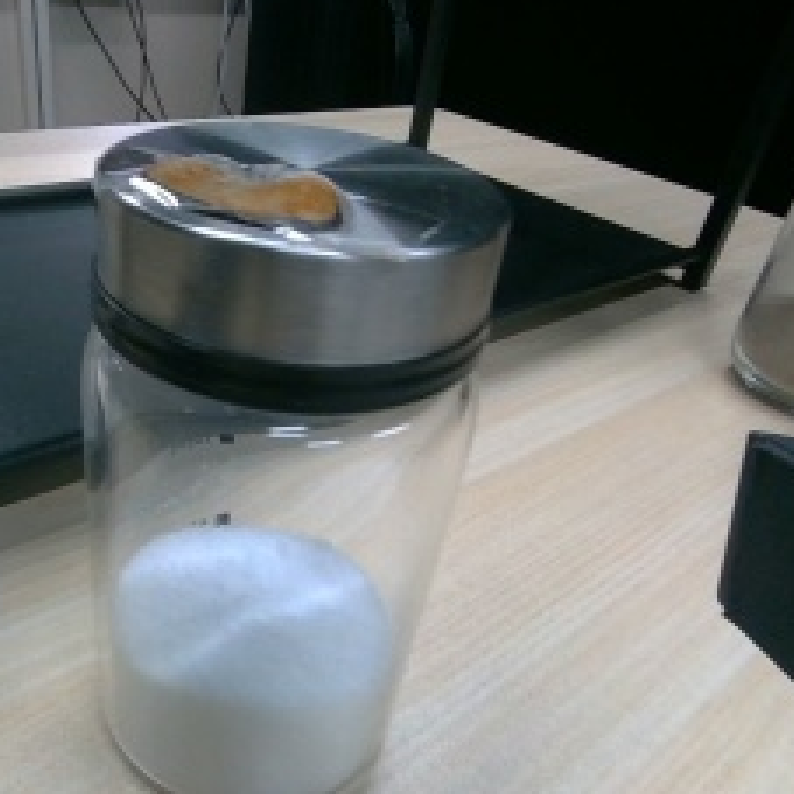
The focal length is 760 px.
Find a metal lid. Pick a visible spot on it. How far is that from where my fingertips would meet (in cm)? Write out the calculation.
Where the fingertips would meet: pixel (361, 446), depth: about 11.2 cm
Metal lid: pixel (281, 281), depth: about 8.2 cm
Ahead = object depth - fingertip depth = 8.2 - 11.2 = -3.0 cm
Right of the fingertips: about -1.2 cm
Down from the fingertips: about -2.0 cm
Straight-line distance = sqrt(ahead^2 + right^2 + down^2) = sqrt((-3.0)^2 + (-1.2)^2 + (-2.0)^2) = 3.8 cm
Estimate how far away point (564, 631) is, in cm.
18.0
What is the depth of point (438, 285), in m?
0.086
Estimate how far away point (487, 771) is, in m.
0.146
